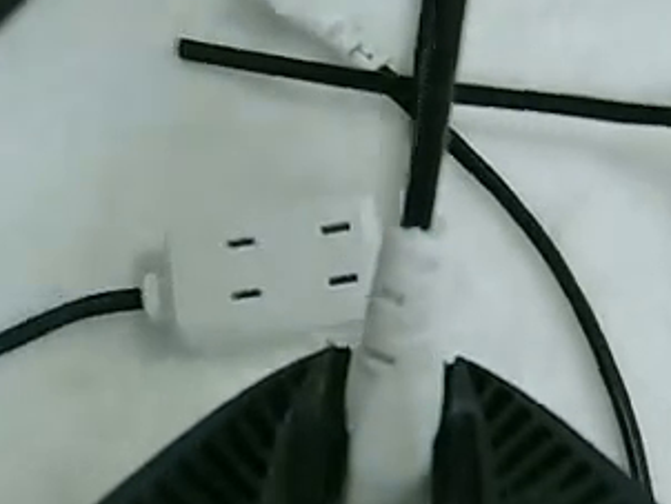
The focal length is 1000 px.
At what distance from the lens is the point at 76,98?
10.20 inches

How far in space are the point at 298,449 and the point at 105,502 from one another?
0.025m

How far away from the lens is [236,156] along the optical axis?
249 millimetres

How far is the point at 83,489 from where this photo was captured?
0.762 ft

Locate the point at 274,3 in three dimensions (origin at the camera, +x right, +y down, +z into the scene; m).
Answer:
(-0.015, -0.060, 0.245)

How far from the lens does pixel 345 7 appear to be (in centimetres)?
25.0

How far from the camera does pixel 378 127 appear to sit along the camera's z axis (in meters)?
0.246

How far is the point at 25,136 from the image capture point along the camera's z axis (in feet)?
0.848

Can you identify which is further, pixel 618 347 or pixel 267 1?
pixel 267 1

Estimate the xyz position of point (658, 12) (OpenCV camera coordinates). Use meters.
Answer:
(0.080, -0.060, 0.243)

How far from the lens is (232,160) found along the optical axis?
0.817ft

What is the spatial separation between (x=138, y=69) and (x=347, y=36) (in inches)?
2.15

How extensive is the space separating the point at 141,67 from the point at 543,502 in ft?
0.606

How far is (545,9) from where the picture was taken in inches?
9.73

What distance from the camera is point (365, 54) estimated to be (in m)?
0.242

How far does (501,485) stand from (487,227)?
5.16 inches

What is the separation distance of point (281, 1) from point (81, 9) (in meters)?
0.055

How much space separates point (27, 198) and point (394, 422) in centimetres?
15.6

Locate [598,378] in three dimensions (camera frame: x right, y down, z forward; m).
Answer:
(0.060, 0.029, 0.222)

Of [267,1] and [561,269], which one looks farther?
[267,1]
